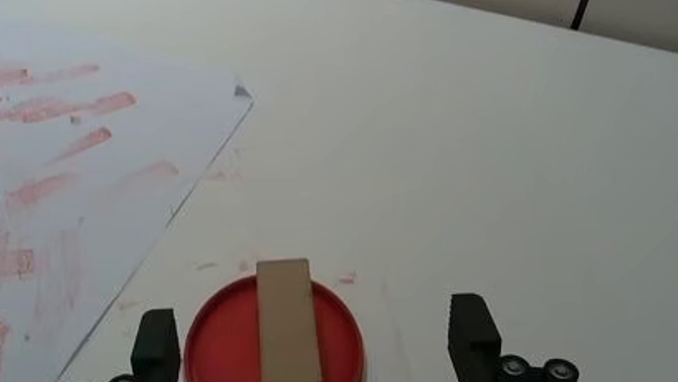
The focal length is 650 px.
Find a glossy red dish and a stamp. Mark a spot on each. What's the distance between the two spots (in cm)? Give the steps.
Glossy red dish: pixel (220, 371), depth ~ 24.2 cm
Stamp: pixel (290, 338), depth ~ 22.3 cm
Difference in the image plane ~ 3.2 cm
Depth difference = 24.2 - 22.3 = 1.9 cm
Total distance = sqrt(difference in the image plane**2 + depth difference**2) = sqrt(3.2**2 + 1.9**2) = 3.7 cm
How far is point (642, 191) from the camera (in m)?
0.321
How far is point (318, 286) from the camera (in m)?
0.271
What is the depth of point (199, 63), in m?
0.371
